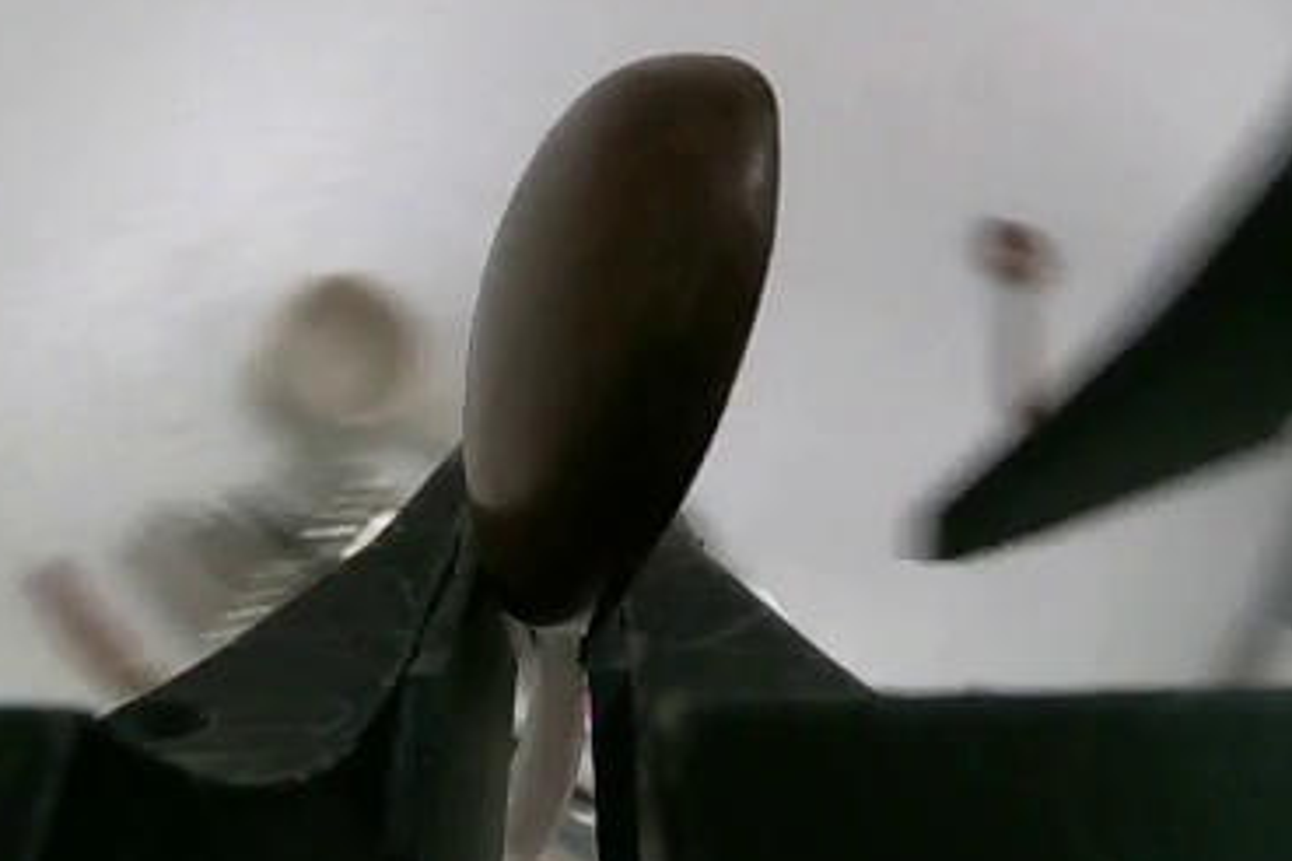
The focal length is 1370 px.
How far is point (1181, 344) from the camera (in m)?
0.168
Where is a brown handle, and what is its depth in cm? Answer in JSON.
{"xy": [628, 267], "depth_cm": 9.1}
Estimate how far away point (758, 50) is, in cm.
54.0
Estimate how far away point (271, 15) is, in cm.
46.4
